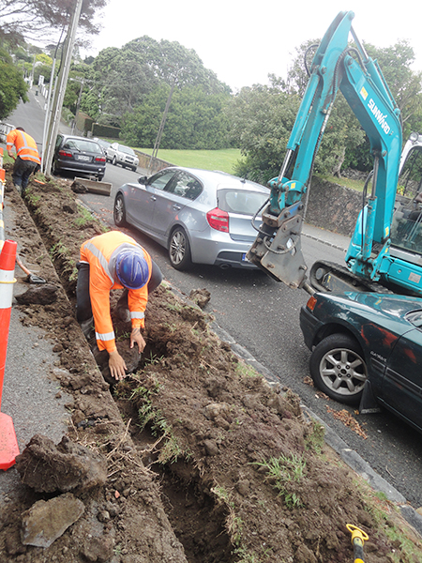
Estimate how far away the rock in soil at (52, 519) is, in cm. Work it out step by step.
Endpoints: (21, 542), (73, 495)
Physical span ≈ 33.5 cm
Span in pixels = √((73 − 21)² + (542 − 495)²) = 70 px
Focal length ≈ 420 px
Depth = focal length × physical span / span in pixels = 420 × 33.5 / 70 = 201.0 cm
